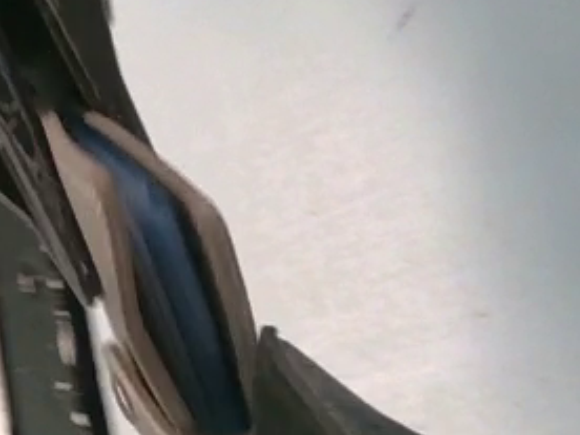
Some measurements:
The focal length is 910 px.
Question: Is the separation between point (61,194) and the camera under 8 cm?
1. No
2. Yes
Answer: 1

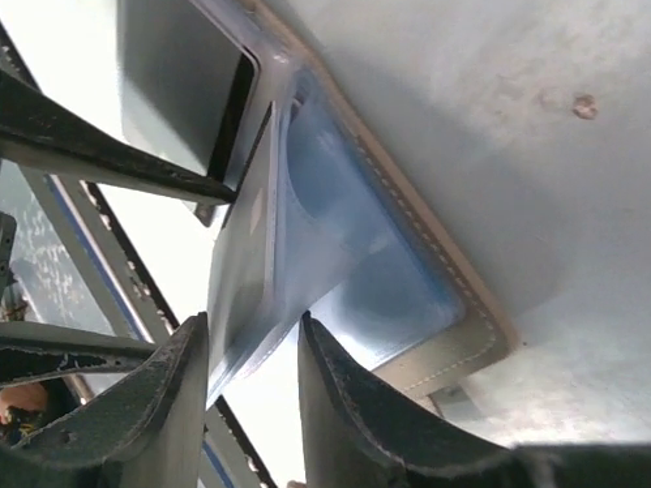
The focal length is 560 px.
Question: Is the separation between point (125,131) and the camera under 60 cm?
1. No
2. Yes
Answer: 2

